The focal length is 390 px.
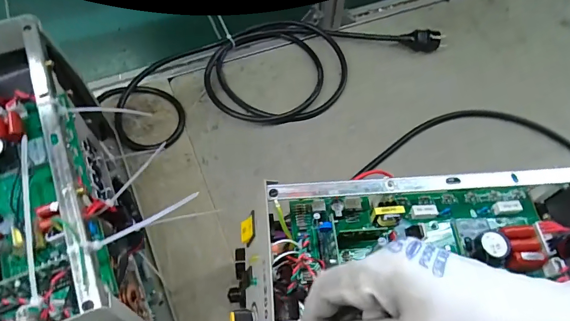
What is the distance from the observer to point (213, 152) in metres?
0.625

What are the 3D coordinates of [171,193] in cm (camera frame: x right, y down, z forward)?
(-16.8, 4.9, 57.8)

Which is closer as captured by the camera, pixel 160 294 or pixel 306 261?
pixel 306 261

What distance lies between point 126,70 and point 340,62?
0.395 m

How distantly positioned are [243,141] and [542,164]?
1.535ft

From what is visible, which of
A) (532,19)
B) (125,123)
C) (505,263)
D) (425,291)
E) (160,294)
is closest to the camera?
(425,291)

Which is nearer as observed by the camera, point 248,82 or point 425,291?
point 425,291

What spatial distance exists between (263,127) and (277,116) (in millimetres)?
31

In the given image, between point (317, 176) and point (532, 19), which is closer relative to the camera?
point (317, 176)

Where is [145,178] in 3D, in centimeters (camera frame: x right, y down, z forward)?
(-21.1, 2.7, 59.0)

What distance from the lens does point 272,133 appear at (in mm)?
647

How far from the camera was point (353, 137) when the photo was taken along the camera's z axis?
647 mm

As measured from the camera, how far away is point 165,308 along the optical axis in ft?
1.588

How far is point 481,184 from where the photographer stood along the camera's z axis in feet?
1.112

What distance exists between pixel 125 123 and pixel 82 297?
0.420m

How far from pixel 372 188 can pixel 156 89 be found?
0.485 meters

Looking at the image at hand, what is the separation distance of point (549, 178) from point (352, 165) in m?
0.301

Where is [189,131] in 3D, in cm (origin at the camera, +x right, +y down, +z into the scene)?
(-15.7, -4.7, 64.0)

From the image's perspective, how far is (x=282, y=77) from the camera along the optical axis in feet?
2.303

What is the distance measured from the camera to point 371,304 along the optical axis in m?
0.213

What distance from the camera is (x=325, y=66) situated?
70.8 centimetres

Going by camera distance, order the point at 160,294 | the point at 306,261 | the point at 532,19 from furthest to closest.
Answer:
1. the point at 532,19
2. the point at 160,294
3. the point at 306,261

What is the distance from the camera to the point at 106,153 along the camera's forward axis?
55.6 cm
